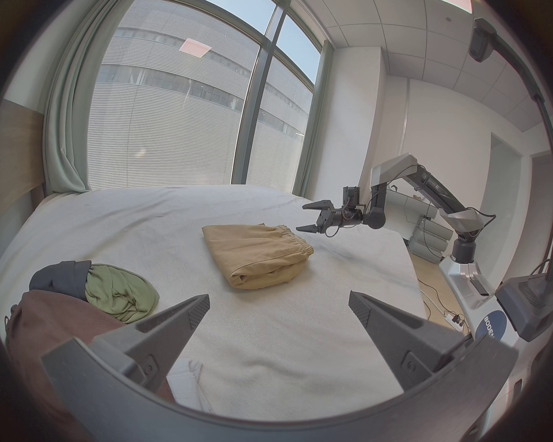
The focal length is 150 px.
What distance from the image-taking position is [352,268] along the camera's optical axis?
0.423 m

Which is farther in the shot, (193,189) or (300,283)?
(193,189)

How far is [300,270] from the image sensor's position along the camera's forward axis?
1.162 ft

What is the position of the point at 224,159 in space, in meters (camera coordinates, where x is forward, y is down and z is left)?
(1.376, -0.614, 0.514)

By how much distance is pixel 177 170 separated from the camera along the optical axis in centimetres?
106.0

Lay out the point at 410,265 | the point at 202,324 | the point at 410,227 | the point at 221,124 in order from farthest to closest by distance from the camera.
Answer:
the point at 410,227
the point at 221,124
the point at 410,265
the point at 202,324

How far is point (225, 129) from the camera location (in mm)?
1244

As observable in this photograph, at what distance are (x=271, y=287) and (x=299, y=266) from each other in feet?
0.292

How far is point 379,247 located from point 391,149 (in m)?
2.356

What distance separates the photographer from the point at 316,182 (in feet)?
7.022

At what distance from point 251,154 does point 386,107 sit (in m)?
2.526

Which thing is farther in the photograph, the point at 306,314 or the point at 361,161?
the point at 361,161

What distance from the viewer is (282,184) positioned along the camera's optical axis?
205.5cm

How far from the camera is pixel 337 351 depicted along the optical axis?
18.0 cm

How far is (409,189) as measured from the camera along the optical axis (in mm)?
1932

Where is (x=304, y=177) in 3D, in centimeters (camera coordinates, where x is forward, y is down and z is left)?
(209.2, -63.5, -39.8)

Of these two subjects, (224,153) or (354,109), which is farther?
(354,109)

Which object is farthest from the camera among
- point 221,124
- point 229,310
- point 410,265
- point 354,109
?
point 354,109

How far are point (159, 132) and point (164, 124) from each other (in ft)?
0.238

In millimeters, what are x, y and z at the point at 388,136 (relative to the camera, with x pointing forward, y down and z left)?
(1924, -1425, -1885)

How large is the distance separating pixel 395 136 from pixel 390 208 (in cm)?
123.8

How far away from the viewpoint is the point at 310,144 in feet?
6.314

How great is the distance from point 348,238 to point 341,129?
1869 mm
